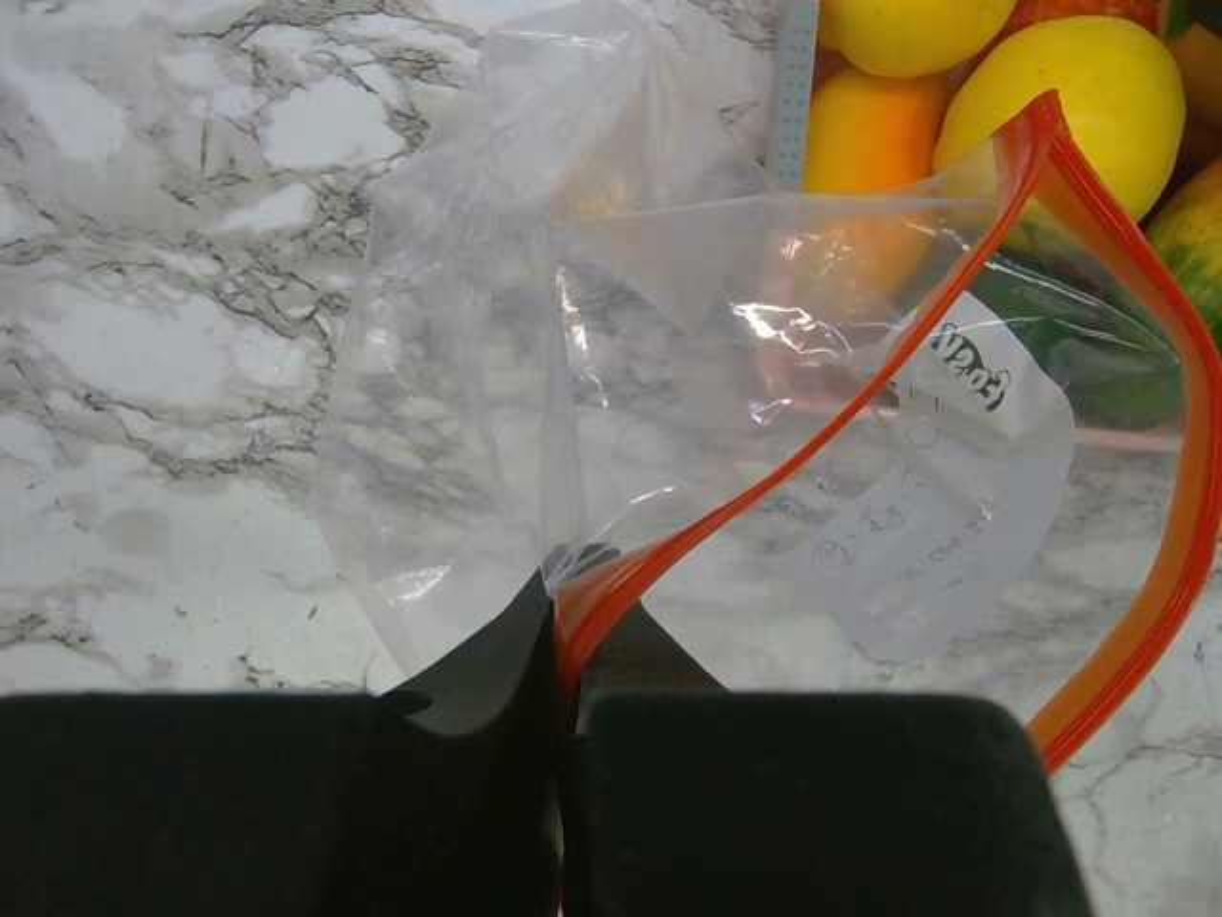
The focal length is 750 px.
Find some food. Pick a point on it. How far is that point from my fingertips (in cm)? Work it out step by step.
Where the fingertips would meet: pixel (581, 562), depth: about 14.9 cm
Food: pixel (1114, 75), depth: about 24.4 cm
Forward = object depth - fingertip depth = 24.4 - 14.9 = 9.5 cm
Right of the fingertips: about 17.1 cm
Down from the fingertips: about -14.8 cm
Distance = sqrt(forward^2 + right^2 + down^2) = sqrt(9.5^2 + 17.1^2 + (-14.8)^2) = 24.5 cm
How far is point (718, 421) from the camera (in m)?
0.332
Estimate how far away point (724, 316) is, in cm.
30.9
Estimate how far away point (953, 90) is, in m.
0.281
